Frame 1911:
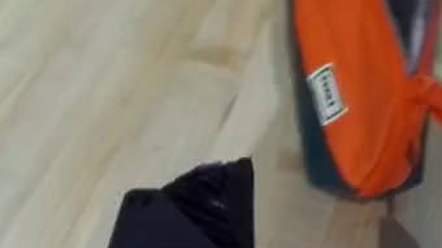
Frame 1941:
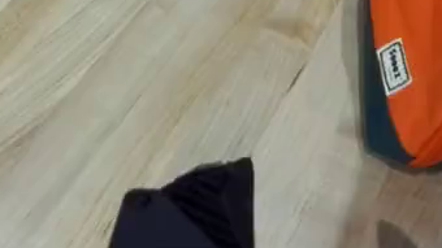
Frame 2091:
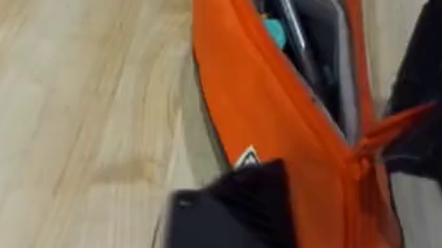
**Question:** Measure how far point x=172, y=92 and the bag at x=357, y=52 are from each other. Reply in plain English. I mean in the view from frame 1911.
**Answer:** Approximately 14 cm.

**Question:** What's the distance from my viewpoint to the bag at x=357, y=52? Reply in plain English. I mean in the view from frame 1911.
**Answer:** I'd say 27 cm.

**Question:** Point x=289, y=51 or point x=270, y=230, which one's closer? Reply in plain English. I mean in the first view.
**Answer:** Should be point x=270, y=230.

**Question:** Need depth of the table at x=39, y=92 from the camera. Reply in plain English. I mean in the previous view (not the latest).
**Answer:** The camera is 35 cm from the table at x=39, y=92.

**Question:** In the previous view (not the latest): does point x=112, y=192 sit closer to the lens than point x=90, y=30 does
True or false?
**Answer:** True

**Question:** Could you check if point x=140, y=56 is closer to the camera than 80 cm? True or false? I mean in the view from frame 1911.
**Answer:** True

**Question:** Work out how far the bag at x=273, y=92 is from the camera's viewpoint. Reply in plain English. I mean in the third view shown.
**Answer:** Somewhere near 21 cm.

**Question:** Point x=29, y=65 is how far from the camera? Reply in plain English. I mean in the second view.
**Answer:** Maybe 36 cm.

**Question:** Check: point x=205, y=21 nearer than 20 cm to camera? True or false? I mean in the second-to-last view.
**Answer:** False

